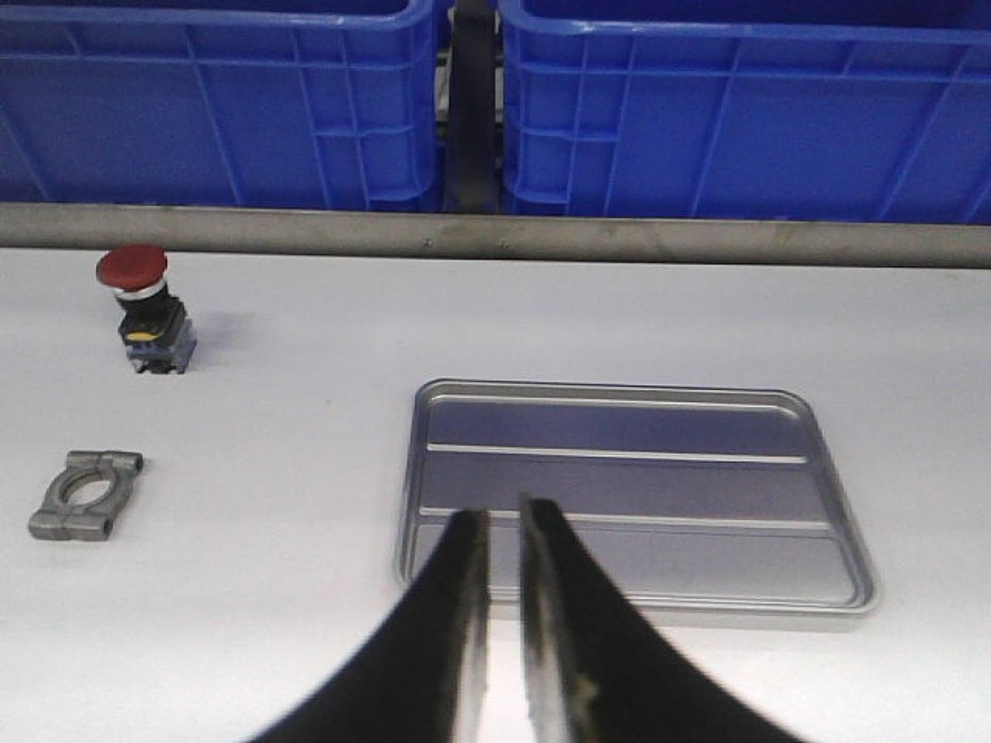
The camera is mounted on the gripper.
(1) the tray at [703, 496] less than 80 cm from the end effector fingertips
Return JSON.
Solution: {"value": true}
